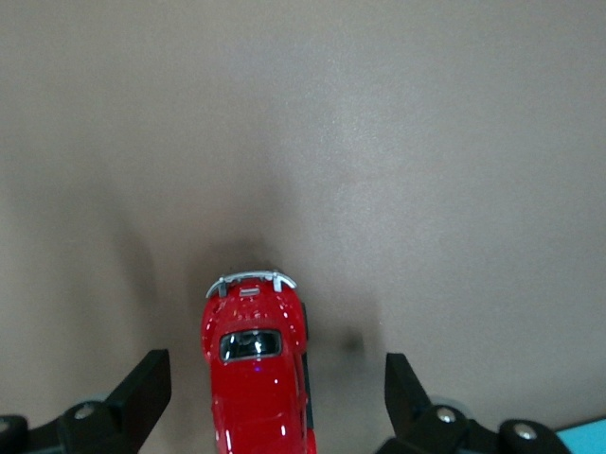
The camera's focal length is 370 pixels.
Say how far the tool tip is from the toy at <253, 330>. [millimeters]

Distance is 28 millimeters.

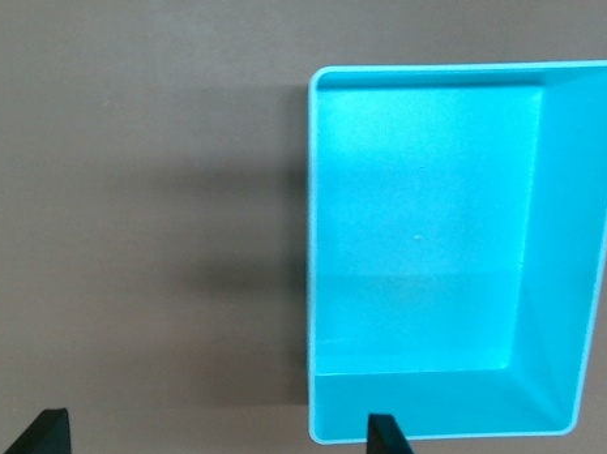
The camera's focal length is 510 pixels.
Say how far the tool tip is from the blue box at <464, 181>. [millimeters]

Distance is 410 millimeters.

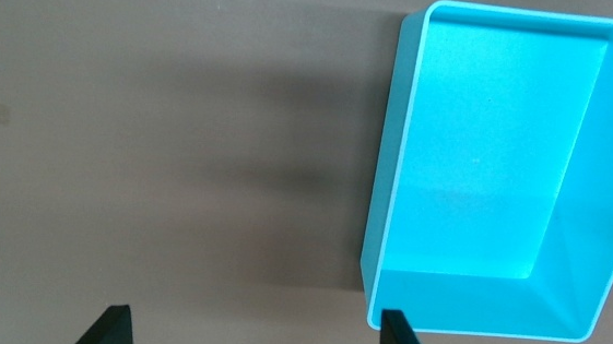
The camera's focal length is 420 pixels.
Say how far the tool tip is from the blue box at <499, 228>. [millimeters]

Distance is 443 millimeters.

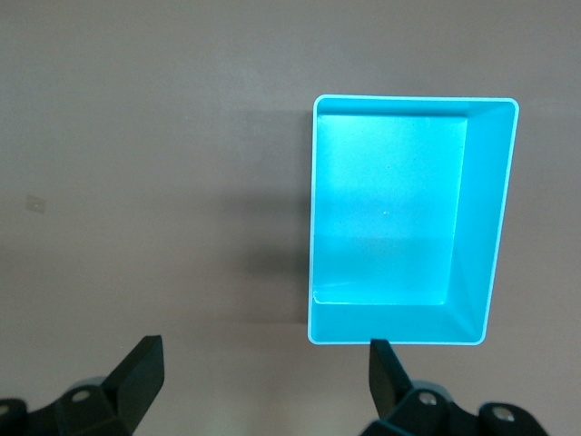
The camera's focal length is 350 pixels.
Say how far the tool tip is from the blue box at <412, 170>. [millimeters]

Distance is 430 millimeters.

